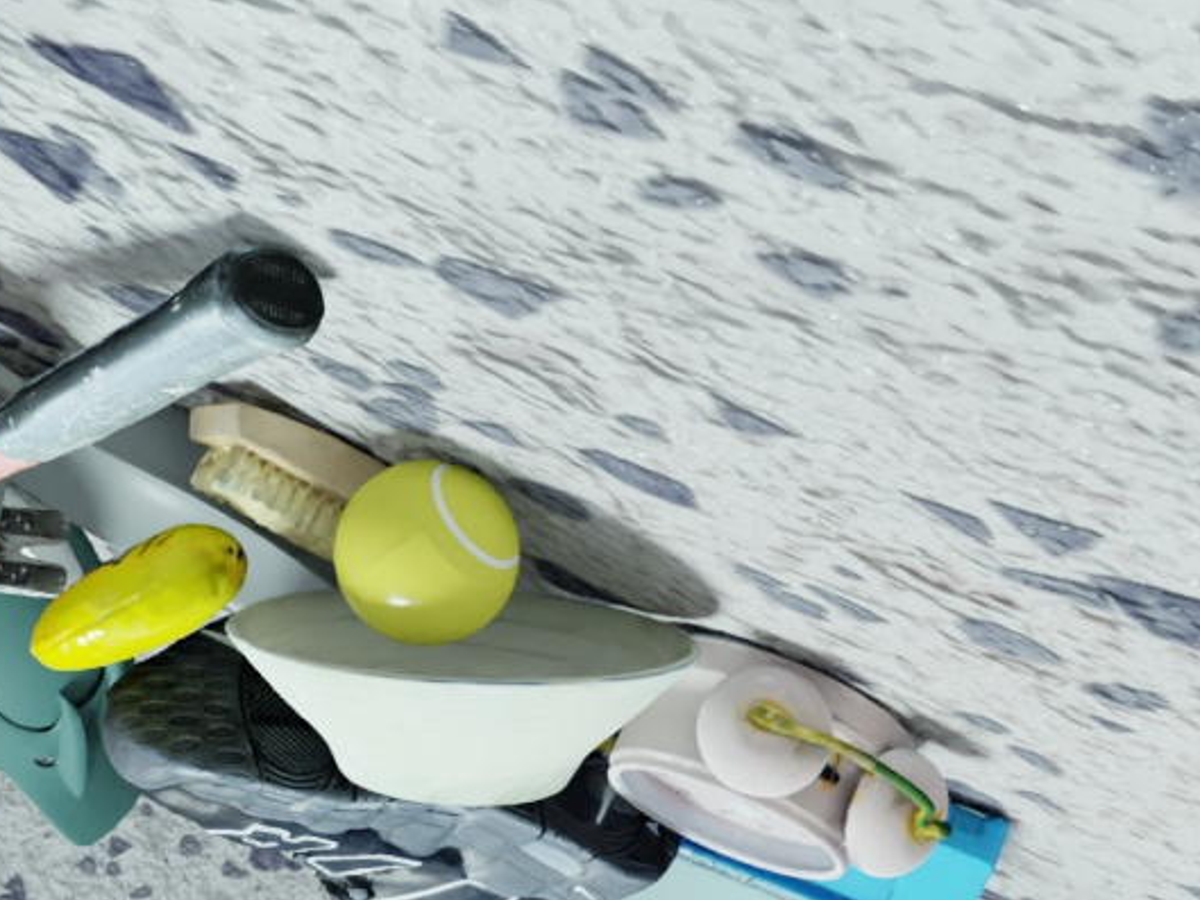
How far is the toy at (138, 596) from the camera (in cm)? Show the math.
Edge pixels: (36, 659), (239, 543)
Real size ≈ 9.2 cm
Size in pixels = √((239 − 36)² + (659 − 543)²) = 234 px
Focal length ≈ 2080 px
Depth = focal length × real size / size in pixels = 2080 × 9.2 / 234 = 81.8 cm
